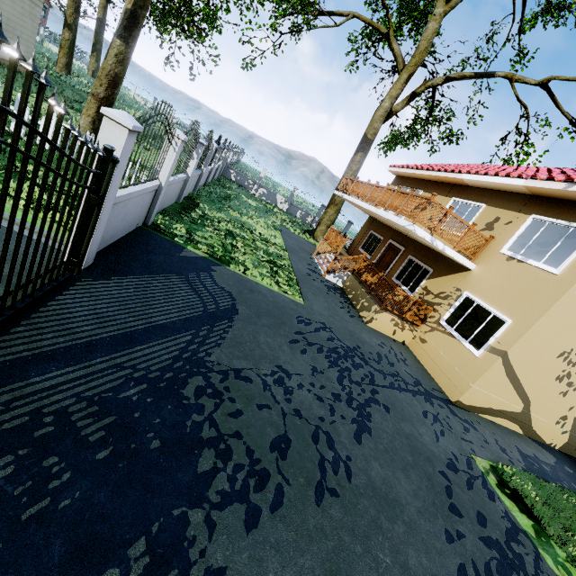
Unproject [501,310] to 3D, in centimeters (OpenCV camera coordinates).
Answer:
(638, 69, 860)

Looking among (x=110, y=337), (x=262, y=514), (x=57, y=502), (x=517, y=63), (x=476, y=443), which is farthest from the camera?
(x=517, y=63)

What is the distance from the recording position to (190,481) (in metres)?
2.96

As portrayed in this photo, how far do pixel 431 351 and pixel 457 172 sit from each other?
25.1 feet

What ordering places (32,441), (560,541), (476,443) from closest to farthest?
(32,441) → (560,541) → (476,443)

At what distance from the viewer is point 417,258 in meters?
13.1

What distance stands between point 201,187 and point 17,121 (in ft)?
44.4

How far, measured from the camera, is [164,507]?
104 inches

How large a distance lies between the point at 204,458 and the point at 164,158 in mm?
6741

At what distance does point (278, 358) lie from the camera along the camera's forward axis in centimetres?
573

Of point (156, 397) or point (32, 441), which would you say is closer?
point (32, 441)

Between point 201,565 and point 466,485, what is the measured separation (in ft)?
17.3

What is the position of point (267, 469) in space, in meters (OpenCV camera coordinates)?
(-0.25, 2.23, 3.54)

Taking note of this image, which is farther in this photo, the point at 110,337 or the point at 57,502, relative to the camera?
the point at 110,337

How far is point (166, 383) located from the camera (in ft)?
12.5

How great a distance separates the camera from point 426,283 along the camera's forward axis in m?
11.9

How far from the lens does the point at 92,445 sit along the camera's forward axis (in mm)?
2768

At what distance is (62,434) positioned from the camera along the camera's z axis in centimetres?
271

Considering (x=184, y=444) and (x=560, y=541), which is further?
(x=560, y=541)

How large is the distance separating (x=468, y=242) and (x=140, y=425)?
1076 cm

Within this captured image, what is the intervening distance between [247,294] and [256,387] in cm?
321

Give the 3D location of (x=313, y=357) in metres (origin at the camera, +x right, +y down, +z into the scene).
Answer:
(0.58, 1.58, 6.52)

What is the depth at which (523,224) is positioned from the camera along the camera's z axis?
9164 millimetres
